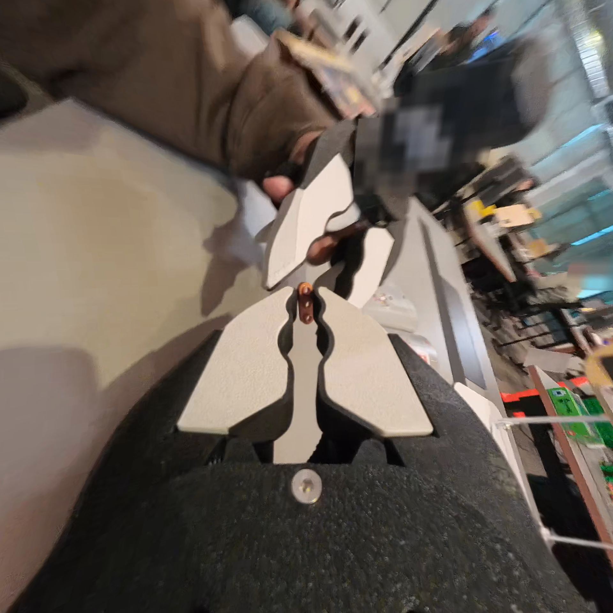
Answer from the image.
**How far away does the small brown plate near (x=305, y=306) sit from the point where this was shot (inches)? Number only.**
5.4

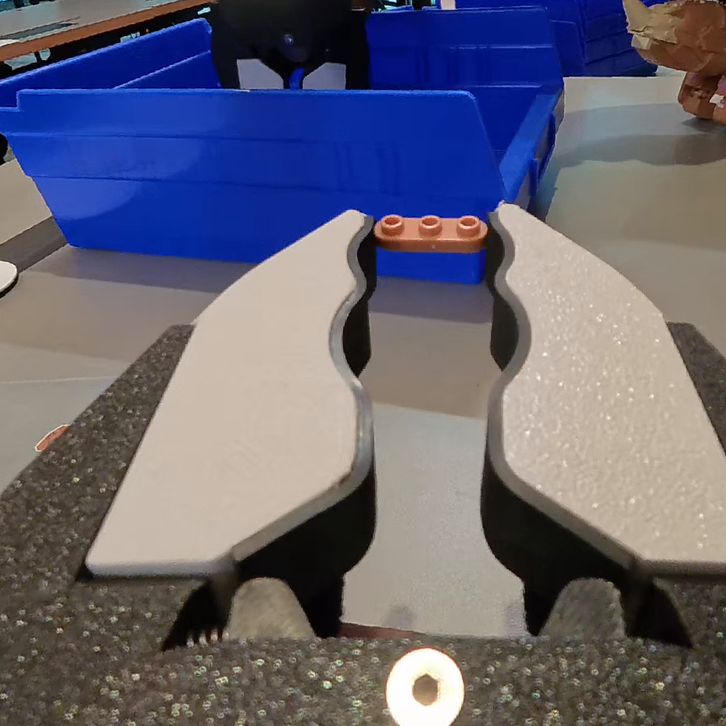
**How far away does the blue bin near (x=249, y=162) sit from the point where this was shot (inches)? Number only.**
12.2

